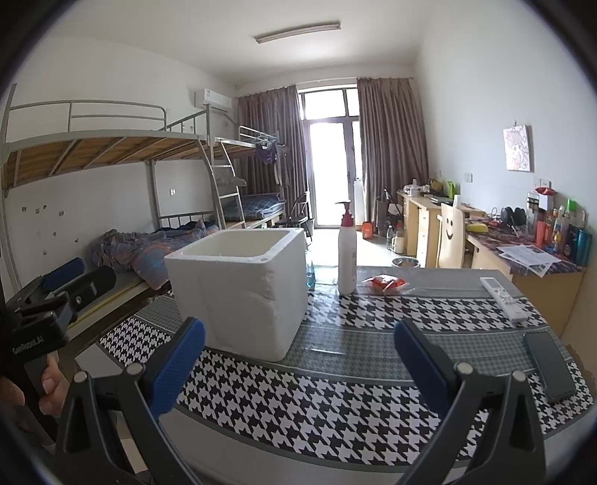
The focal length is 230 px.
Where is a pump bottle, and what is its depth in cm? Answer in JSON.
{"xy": [346, 257], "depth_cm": 45.7}
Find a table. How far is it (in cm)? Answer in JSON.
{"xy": [336, 392], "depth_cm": 25.0}
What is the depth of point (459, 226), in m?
0.914
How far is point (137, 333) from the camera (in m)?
0.367
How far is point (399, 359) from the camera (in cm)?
28.7
